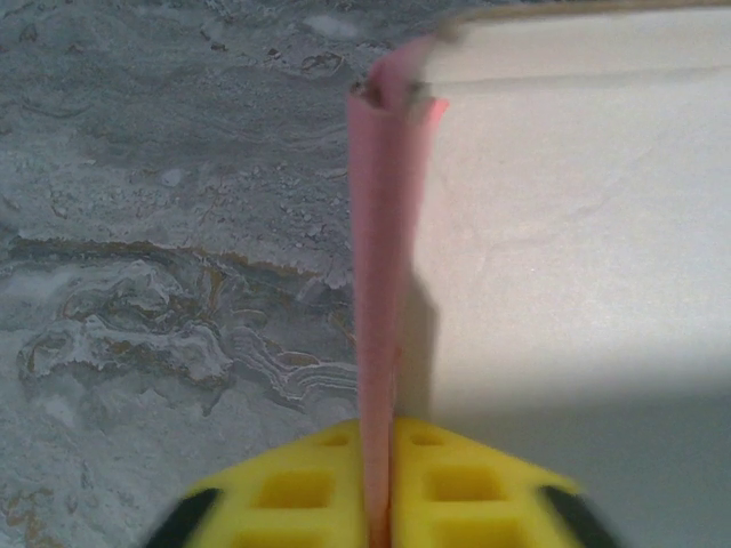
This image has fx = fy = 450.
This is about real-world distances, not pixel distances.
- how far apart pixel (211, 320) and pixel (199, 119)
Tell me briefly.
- The Euclidean distance from pixel (211, 320) to pixel (199, 119) measures 109 mm.
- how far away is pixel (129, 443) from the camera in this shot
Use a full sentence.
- In this image, the depth of pixel (129, 443) is roughly 179 mm.
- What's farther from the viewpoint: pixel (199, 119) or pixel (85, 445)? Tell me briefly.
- For pixel (199, 119) versus pixel (85, 445), the deeper object is pixel (199, 119).
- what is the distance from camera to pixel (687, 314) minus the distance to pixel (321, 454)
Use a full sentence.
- Subtracting the depth of pixel (321, 454) from that of pixel (687, 314) gives 63 mm.
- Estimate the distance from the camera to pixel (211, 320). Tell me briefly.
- Pixel (211, 320) has a depth from the camera of 191 mm.
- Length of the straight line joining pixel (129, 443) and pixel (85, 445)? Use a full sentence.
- The real-world distance between pixel (129, 443) and pixel (85, 445) is approximately 20 mm.
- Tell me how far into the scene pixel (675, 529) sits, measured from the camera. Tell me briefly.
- The z-distance from the camera to pixel (675, 529) is 134 mm.
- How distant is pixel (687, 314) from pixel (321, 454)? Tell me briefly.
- The distance separating pixel (321, 454) and pixel (687, 314) is roughly 124 mm.
